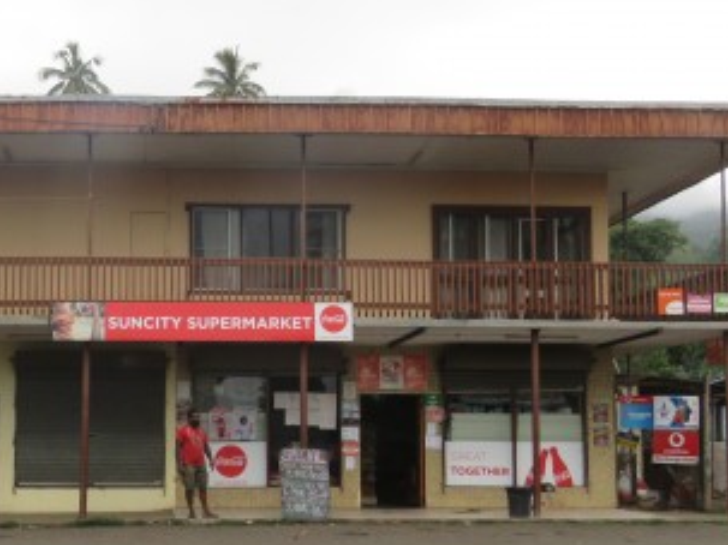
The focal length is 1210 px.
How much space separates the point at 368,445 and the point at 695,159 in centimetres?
775

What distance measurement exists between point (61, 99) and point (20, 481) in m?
6.67

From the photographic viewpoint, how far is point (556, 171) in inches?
911

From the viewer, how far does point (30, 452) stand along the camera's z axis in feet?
66.8

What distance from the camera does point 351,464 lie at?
21.5 meters

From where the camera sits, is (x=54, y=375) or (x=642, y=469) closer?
(x=54, y=375)

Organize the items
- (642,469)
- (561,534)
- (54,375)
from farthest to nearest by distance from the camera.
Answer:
(642,469) → (54,375) → (561,534)

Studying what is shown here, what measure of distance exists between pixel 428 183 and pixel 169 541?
9.35 m

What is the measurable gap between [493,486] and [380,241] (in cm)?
489

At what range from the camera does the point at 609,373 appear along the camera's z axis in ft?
75.4

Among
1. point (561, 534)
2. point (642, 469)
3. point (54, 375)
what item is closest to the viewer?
point (561, 534)

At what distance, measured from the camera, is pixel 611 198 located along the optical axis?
25970 millimetres

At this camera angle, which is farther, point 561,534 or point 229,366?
point 229,366

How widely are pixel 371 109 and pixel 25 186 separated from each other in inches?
254

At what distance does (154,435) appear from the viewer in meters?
20.8

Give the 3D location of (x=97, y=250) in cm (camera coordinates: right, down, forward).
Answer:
(-478, -40, 2134)

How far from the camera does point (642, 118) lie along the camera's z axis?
801 inches

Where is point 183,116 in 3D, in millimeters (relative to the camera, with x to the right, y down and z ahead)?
(-2850, -2475, 19053)

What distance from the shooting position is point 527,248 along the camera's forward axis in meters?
23.2

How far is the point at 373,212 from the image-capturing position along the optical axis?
22386 mm

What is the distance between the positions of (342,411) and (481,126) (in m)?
5.64

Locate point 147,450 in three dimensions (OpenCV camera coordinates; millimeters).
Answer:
(-3778, 3116, 20768)
